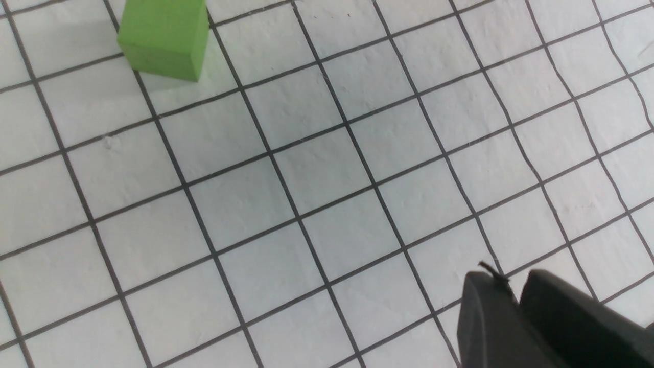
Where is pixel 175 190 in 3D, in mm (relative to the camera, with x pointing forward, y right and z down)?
(236, -79, 0)

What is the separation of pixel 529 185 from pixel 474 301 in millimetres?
192

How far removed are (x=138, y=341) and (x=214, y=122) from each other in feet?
0.378

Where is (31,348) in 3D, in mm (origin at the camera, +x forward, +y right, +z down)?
(213, -138, 73)

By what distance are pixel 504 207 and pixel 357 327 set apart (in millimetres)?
109

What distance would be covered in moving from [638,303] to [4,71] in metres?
0.370

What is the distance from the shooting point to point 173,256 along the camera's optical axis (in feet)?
0.758

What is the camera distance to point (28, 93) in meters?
0.232

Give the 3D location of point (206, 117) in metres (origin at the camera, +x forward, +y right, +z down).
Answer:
(0.246, -0.065, -0.038)

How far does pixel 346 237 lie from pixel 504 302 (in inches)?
5.99

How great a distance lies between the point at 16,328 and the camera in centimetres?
21.4

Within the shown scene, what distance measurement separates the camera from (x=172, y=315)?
226mm

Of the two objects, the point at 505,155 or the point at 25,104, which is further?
the point at 505,155

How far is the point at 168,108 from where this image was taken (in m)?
0.243

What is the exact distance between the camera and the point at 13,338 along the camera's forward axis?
0.699 ft

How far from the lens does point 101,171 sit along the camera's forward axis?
0.232 m

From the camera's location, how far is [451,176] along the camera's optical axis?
0.265 meters

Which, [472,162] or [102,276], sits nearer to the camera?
[102,276]

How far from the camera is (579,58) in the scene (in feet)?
0.961

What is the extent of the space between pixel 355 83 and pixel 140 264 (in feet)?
0.491
